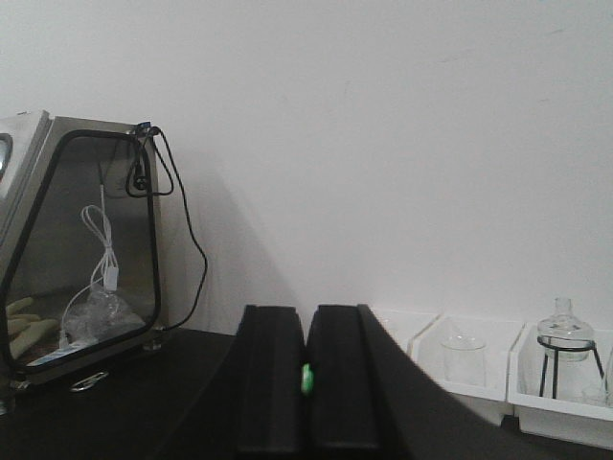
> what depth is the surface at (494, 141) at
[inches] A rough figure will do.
I'd estimate 35 inches.
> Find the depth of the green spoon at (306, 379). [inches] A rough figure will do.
Maybe 3 inches.
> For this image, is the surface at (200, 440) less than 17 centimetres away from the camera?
yes
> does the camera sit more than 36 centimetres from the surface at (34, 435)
yes
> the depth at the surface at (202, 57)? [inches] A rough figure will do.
50 inches or so.
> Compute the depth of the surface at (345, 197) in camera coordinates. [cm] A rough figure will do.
About 107 centimetres from the camera.
